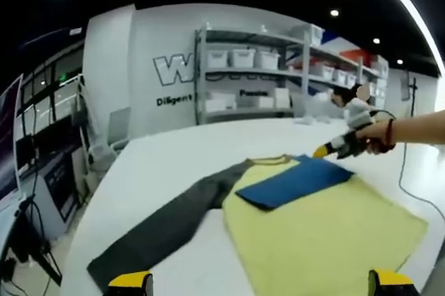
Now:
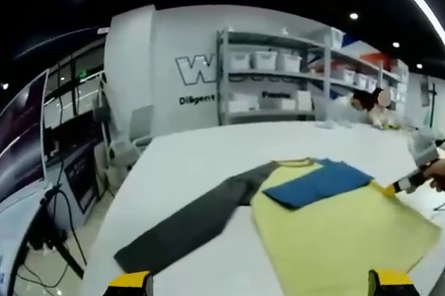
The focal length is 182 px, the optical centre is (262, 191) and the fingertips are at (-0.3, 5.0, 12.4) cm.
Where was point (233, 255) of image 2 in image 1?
[204, 263]
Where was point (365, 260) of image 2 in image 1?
[349, 262]
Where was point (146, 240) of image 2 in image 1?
[117, 250]
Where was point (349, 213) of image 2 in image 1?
[328, 212]
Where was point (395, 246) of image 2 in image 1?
[379, 244]
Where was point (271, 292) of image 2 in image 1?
out of view
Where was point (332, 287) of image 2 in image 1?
[313, 294]
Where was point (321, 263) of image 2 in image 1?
[299, 268]
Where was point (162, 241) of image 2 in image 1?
[134, 249]
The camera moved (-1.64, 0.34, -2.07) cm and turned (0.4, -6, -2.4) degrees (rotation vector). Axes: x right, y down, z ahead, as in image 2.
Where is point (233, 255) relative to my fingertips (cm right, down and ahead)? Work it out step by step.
Same point in image 1: (204, 263)
Lens distortion: too large to triangulate
Estimated depth ≈ 24.5 cm
Right of the camera ≈ -4.0 cm
Down from the camera ≈ 9.1 cm
Offset = (right, down, depth) - fingertips = (-4.0, 9.1, 24.5) - (-0.3, 5.0, 12.4) = (-3.7, 4.1, 12.1) cm
Would closing now pinch that exact spot? no
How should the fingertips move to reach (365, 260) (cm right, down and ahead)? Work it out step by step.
Same point in image 1: (349, 262)
Lens distortion: too large to triangulate
Estimated depth ≈ 22.5 cm
Right of the camera ≈ 15.5 cm
Down from the camera ≈ 10.3 cm
Offset = (right, down, depth) - fingertips = (15.5, 10.3, 22.5) - (-0.3, 5.0, 12.4) = (15.8, 5.3, 10.1) cm
Would closing now pinch that exact spot? no
